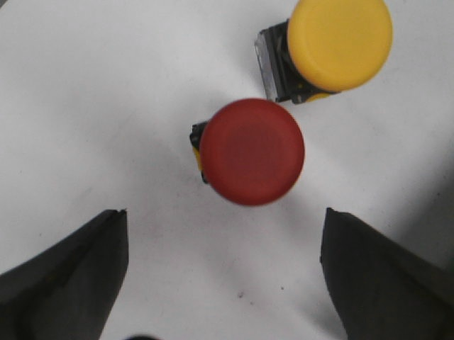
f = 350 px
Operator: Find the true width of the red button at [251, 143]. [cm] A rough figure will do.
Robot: roughly 4 cm
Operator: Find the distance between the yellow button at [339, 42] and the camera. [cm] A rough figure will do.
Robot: roughly 12 cm
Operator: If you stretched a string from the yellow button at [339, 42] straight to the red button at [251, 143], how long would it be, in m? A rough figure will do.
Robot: roughly 0.05 m
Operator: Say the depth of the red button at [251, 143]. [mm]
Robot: roughly 124 mm
